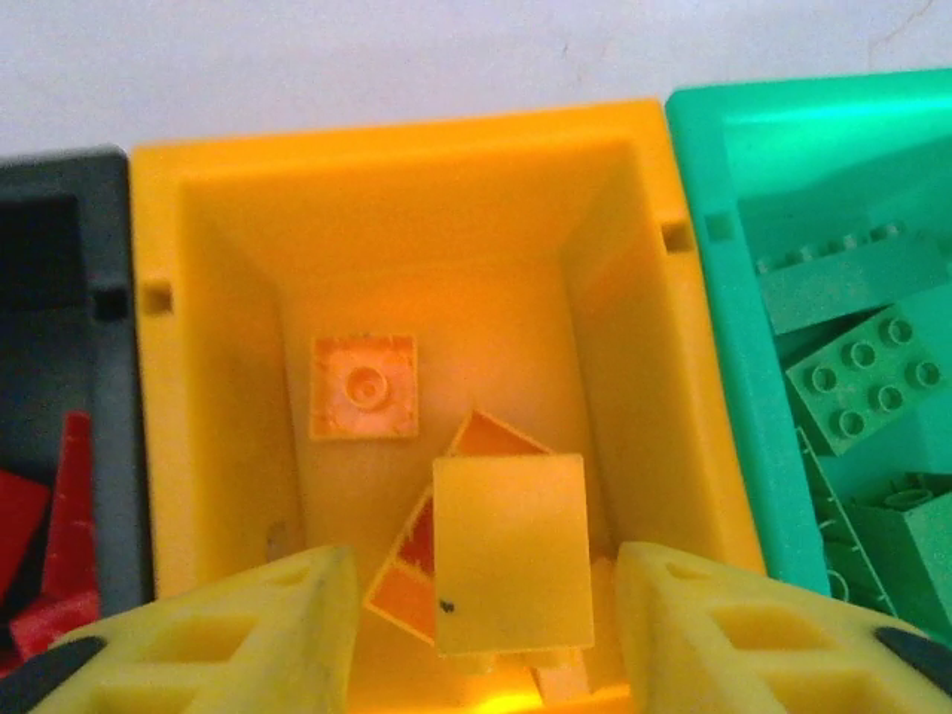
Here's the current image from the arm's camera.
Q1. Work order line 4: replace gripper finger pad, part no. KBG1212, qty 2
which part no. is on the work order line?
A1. The part number is KBG1212.

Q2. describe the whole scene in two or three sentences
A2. Three plastic bins sit side by side against a pale surface, each holding toy building bricks. The middle one has a few loose pieces in it, and a block sits between the two gripper fingers at the bottom of the view. The bins on either side are only partly in frame.

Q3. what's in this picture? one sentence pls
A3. A wrist-camera view looks down at plastic bins of toy bricks, with two yellow gripper fingers reaching in from the bottom edge.

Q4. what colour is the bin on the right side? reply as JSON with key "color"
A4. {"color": "green"}

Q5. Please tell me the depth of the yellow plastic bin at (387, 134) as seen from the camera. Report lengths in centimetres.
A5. I'd say 12.9 centimeters.

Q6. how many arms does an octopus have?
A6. Eight arms

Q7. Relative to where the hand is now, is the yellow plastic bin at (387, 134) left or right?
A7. From what I can see, left.

